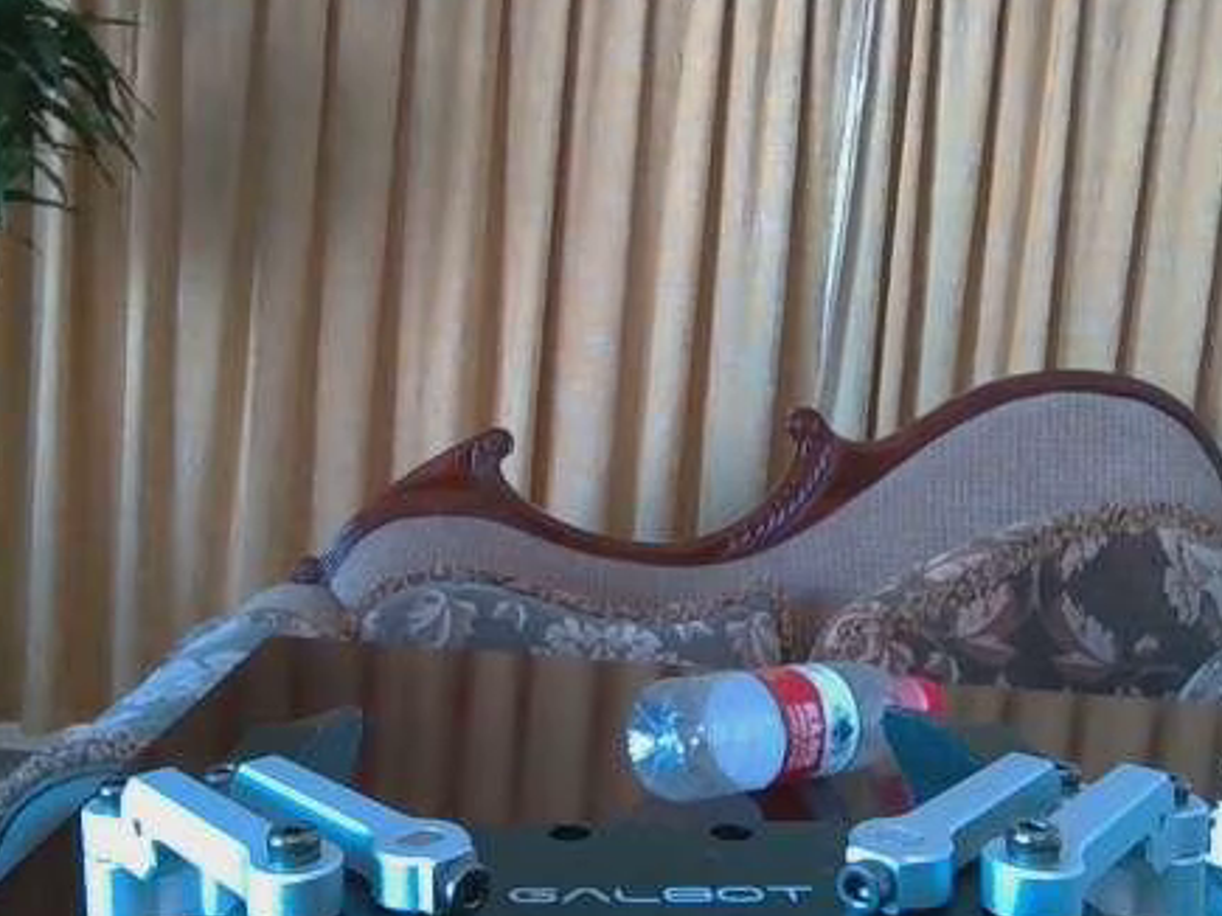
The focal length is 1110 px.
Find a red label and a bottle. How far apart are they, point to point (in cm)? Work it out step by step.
Red label: pixel (799, 698), depth: about 58.7 cm
Bottle: pixel (712, 737), depth: about 56.4 cm
Gap in the image plane: about 5.1 cm
Depth gap = 58.7 - 56.4 = 2.3 cm
Straight-line distance = sqrt(gap in the image plane^2 + depth gap^2) = sqrt(5.1^2 + 2.3^2) = 5.6 cm
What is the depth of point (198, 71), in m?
2.412
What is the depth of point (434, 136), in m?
2.442
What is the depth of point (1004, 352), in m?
2.533
